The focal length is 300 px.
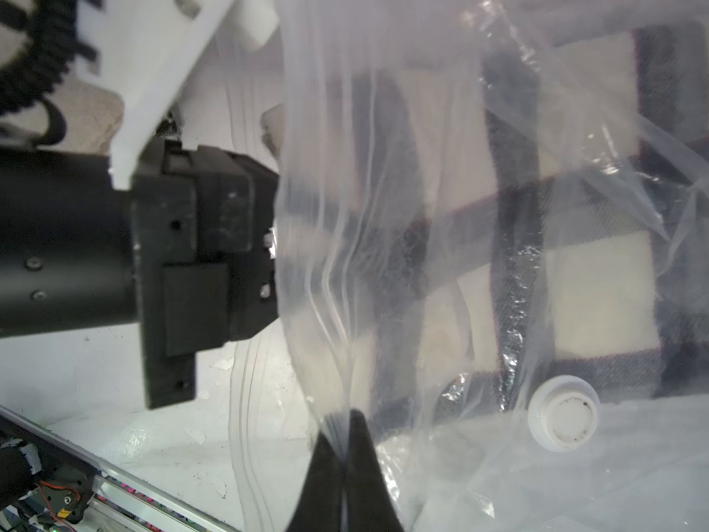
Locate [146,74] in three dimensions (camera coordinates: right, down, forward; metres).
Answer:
(-0.058, -0.050, 0.080)

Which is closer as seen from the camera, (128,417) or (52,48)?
(52,48)

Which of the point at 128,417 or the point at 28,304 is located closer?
the point at 28,304

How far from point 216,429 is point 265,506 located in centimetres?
9.2

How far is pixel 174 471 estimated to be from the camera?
0.334 meters

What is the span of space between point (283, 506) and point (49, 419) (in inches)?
12.55

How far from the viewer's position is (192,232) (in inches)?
3.31

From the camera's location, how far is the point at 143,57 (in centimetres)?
7.9

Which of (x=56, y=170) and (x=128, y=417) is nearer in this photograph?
(x=56, y=170)

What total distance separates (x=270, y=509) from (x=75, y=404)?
269mm

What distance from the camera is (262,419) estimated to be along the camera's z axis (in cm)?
31.4

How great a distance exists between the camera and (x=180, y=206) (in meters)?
0.080

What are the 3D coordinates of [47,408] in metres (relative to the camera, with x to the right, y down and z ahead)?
(-0.389, 0.168, 0.359)

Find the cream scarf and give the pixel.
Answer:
(588, 275)

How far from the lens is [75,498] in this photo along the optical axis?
34.7 centimetres

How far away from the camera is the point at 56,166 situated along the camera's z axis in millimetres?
86

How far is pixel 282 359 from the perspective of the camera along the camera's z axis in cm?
30.8
